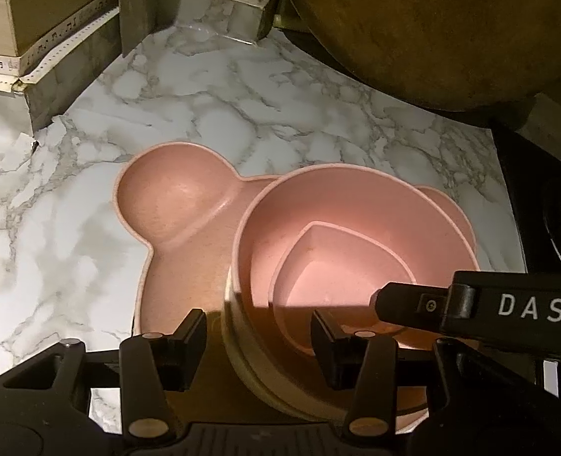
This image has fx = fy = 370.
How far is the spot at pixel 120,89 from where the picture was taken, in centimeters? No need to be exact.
approximately 33 centimeters

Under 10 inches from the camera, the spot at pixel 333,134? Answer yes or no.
no

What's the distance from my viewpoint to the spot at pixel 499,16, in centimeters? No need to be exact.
approximately 31 centimeters

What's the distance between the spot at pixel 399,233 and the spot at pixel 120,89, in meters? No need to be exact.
approximately 0.30 meters

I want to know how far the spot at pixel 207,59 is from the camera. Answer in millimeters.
approximately 389 millimeters

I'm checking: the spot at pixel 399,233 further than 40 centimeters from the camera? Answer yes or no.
no

